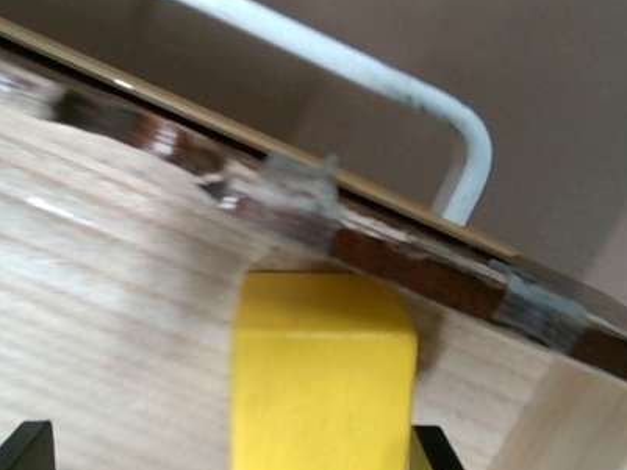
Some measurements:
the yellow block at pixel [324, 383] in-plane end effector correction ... Right by 1in, then up by 1in.
